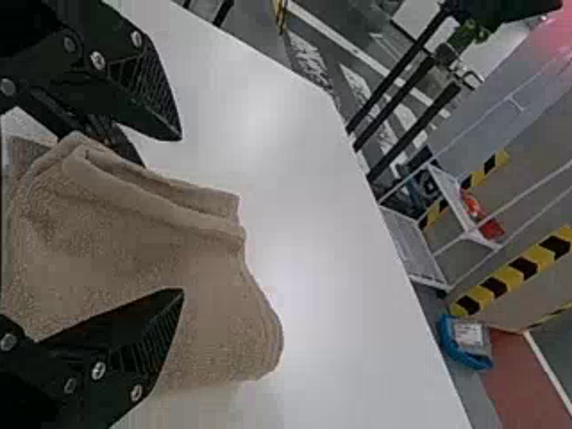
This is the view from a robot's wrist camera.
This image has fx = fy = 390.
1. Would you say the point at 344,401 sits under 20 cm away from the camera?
no
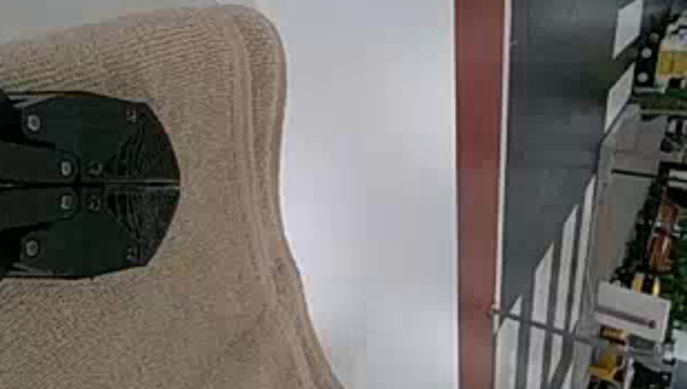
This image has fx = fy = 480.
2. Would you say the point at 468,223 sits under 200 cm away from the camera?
no
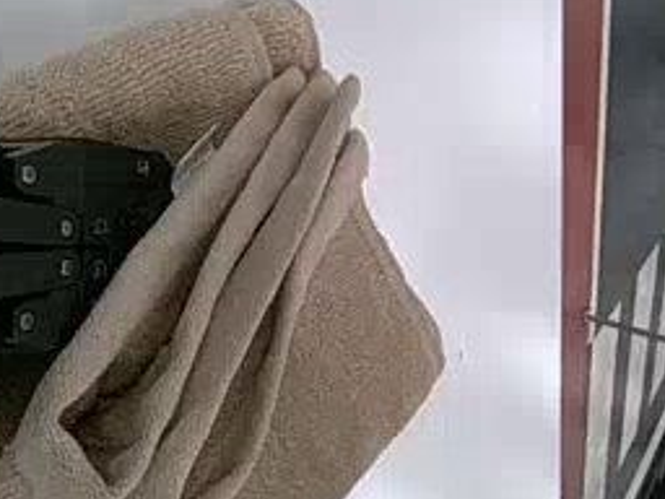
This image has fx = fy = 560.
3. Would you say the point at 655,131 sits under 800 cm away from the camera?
yes
